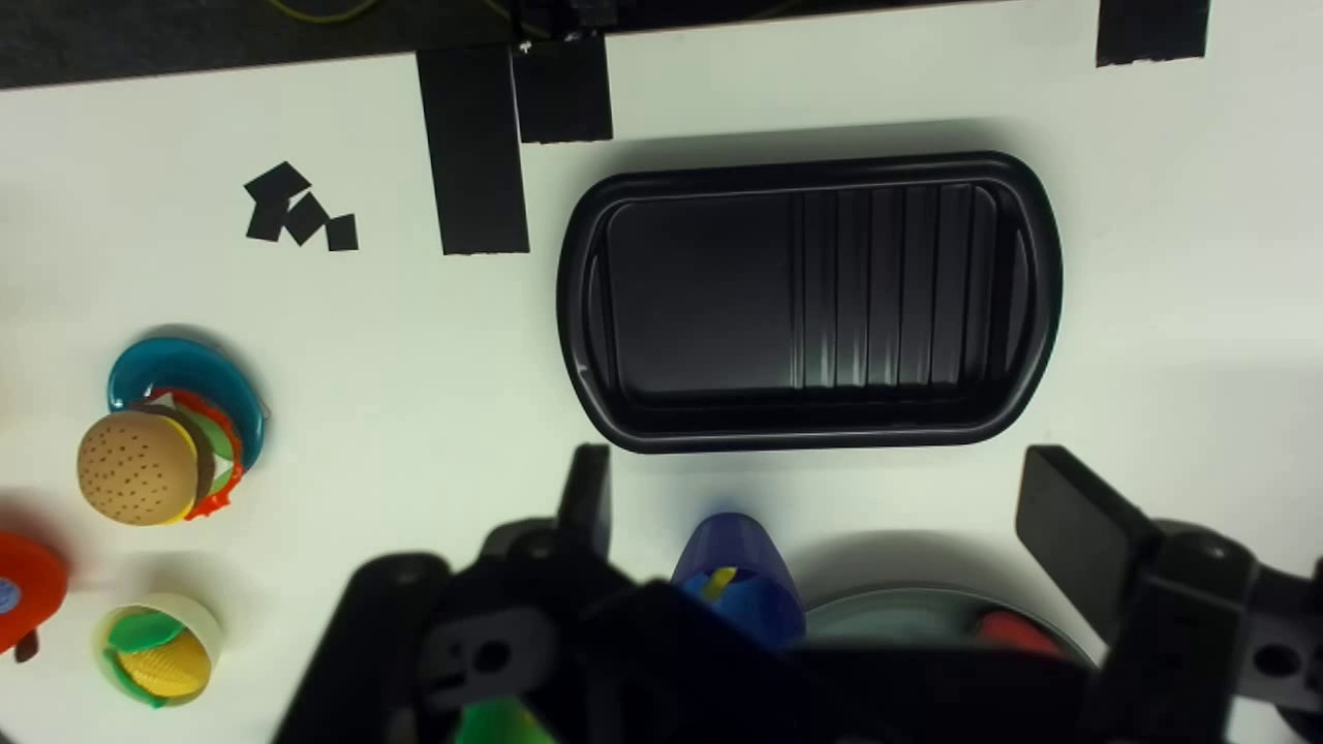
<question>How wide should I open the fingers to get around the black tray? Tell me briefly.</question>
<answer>Around 15.2 cm across.</answer>
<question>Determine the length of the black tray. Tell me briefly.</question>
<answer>close to 25.8 cm</answer>
